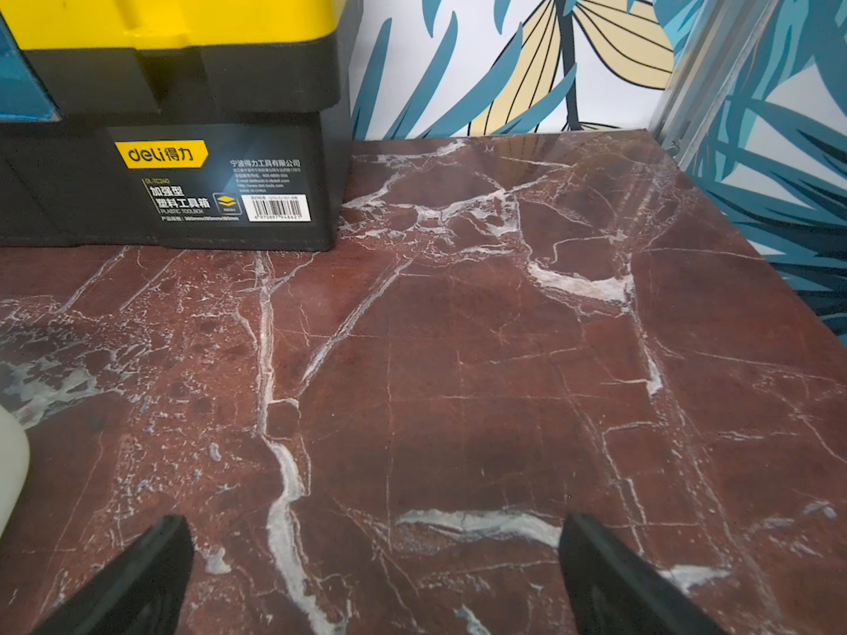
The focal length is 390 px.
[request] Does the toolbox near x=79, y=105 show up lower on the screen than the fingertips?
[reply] No.
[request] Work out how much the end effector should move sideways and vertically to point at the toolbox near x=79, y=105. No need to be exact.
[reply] Left: 15 centimeters, up: 9 centimeters.
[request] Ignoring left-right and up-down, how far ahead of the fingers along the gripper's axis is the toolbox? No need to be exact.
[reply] Approx. 16 centimeters.
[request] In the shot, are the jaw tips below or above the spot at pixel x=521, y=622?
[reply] Above.
